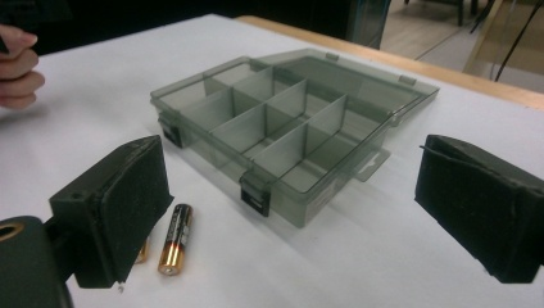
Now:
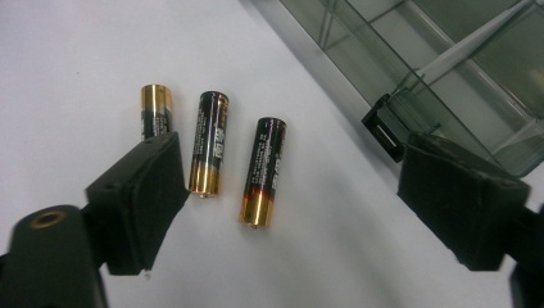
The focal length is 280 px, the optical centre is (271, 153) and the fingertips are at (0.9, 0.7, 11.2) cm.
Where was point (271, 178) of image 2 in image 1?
[181, 236]
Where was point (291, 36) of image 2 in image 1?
[198, 165]
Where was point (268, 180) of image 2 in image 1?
[178, 237]
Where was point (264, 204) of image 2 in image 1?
[175, 252]
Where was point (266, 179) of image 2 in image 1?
[176, 236]
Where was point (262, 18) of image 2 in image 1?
[181, 159]
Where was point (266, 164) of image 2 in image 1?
[176, 229]
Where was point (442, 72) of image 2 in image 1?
[288, 167]
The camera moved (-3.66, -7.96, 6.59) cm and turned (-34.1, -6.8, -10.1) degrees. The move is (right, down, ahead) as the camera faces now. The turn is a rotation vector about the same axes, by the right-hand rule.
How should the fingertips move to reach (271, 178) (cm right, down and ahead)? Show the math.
Same point in image 1: (181, 236)
Lens distortion: small
With the camera's turn undone = (181, 236) rotated by (34.1, 6.8, 10.1) degrees = (218, 51)
Shift in y = 51 - 178 = -127 px
Pixels from centre = 51 - 153 = -102 px
Depth = (focal length * move down - pixels from centre * move ahead) / shift = (280 * (-7.96) - (-102) * 6.59) / (-127) = (-2228.8 - (-672.18)) / (-127) = -1556.62 / (-127) = 12.3 cm
Right of the camera = (x - centre x) * depth / focal length = (271 - 271) * 12.3 / 280 = 0.0 cm
Down from the camera = (y - centre y) * depth / focal length = (178 - 153) * 12.3 / 280 = 1.1 cm
From the fingertips = (right, down, depth) - fingertips = (0.0, 1.1, 12.3) - (0.9, 0.7, 11.2) = (-0.9, 0.4, 1.1) cm
If I closed now, would that point be between the fingertips? maybe
